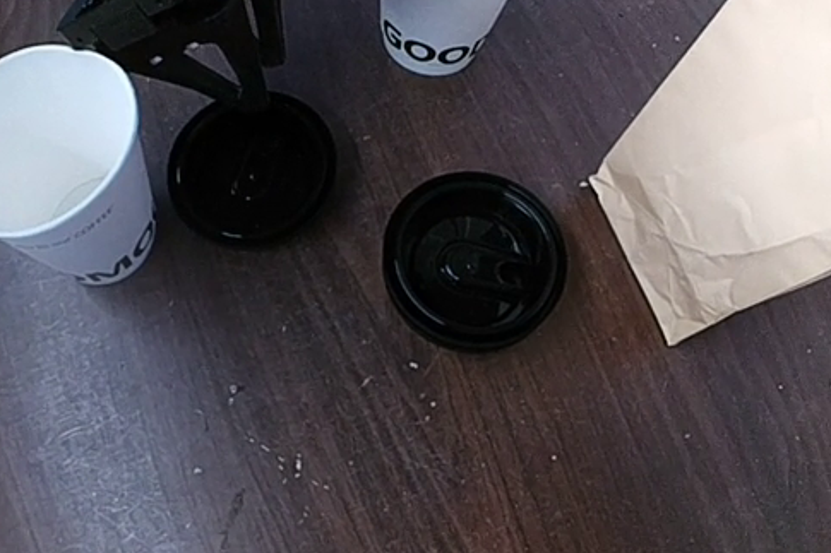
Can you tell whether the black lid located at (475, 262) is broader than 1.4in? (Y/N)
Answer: Y.
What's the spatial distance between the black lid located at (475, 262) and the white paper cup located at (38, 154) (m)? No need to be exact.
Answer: 0.22m.
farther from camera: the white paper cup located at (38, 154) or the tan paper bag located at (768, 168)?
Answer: The white paper cup.
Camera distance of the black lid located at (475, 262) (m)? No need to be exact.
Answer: 0.29m.
